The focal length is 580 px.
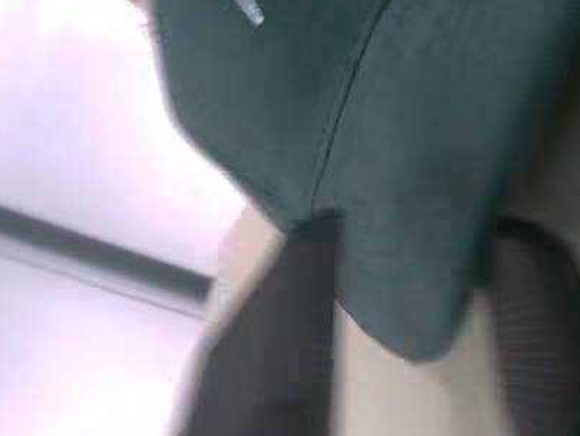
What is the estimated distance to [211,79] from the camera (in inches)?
8.49

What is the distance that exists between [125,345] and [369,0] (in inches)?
33.89

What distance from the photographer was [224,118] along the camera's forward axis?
0.716 ft

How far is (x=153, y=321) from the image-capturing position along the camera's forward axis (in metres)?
0.947

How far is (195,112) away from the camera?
0.757 ft

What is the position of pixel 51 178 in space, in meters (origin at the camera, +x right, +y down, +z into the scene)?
(-0.343, -0.060, 0.872)

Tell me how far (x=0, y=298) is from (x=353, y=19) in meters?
0.858

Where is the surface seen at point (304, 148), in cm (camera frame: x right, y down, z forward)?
(0.5, -2.3, 19.1)

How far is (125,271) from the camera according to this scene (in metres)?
0.922

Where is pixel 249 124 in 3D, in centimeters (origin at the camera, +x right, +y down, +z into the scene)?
(-1.4, -3.4, 20.9)

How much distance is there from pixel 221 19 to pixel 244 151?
0.159ft

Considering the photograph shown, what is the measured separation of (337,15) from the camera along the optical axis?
17.1 centimetres

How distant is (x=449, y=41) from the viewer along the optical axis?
0.408ft

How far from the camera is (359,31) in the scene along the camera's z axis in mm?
167

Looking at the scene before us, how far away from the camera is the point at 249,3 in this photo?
19.1 cm
